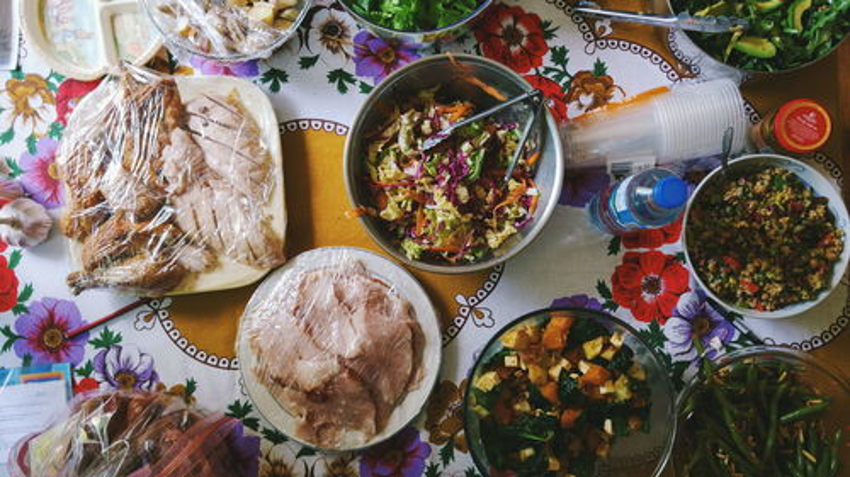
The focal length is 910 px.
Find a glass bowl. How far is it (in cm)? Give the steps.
Location: (623, 448)
Endpoints: (470, 374), (675, 421)
Size in the image = sqrt((675 - 470)^2 + (421 - 374)^2) = 210 px
True size: about 25.4 cm
Depth = focal length * true size / size in the image = 910 * 25.4 / 210 = 110.1 cm
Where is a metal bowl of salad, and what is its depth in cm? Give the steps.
Location: (453, 172)
Endpoints: (391, 75), (510, 255)
Size in the image = sqrt((510 - 391)^2 + (255 - 75)^2) = 216 px
True size: about 26.1 cm
Depth = focal length * true size / size in the image = 910 * 26.1 / 216 = 110.0 cm
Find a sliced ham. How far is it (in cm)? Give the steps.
Location: (342, 342)
Endpoints: (325, 269), (351, 440)
Size in the image = sqrt((351 - 325)^2 + (440 - 269)^2) = 173 px
True size: about 21.3 cm
Depth = focal length * true size / size in the image = 910 * 21.3 / 173 = 112.0 cm
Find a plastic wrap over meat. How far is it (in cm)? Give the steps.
Location: (164, 185)
Endpoints: (68, 126), (281, 262)
Size in the image = sqrt((281 - 68)^2 + (262 - 126)^2) = 253 px
True size: about 31.2 cm
Depth = focal length * true size / size in the image = 910 * 31.2 / 253 = 112.2 cm
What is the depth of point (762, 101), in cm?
116.8
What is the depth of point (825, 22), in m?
1.094
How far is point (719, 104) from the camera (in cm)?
111.0
